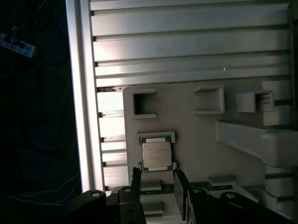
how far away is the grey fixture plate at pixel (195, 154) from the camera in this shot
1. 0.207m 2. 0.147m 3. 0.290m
3. 0.290m
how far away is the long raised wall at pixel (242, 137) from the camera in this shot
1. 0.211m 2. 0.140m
1. 0.211m
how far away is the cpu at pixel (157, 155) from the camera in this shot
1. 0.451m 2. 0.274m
2. 0.274m
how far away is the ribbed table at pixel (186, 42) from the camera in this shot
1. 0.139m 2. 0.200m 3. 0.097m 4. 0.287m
4. 0.287m
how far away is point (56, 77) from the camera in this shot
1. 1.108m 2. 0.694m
1. 1.108m
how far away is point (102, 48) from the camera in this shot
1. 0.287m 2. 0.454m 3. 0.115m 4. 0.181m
1. 0.287m
